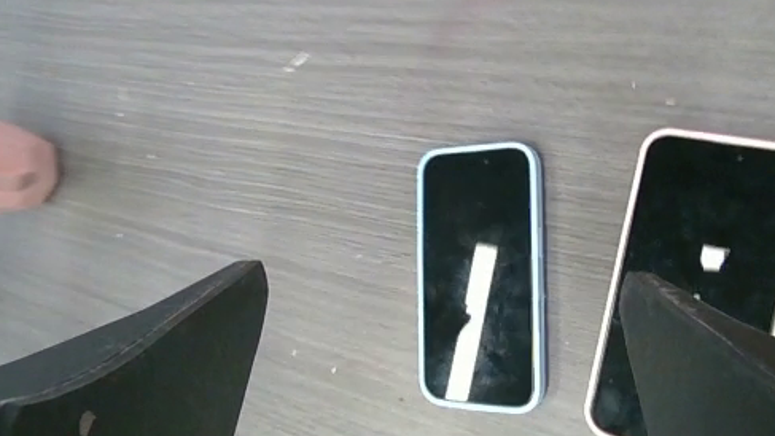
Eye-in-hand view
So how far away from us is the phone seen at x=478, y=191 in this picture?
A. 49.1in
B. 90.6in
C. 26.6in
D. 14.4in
D. 14.4in
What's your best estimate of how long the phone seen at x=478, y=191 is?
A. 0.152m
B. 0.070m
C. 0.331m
A. 0.152m
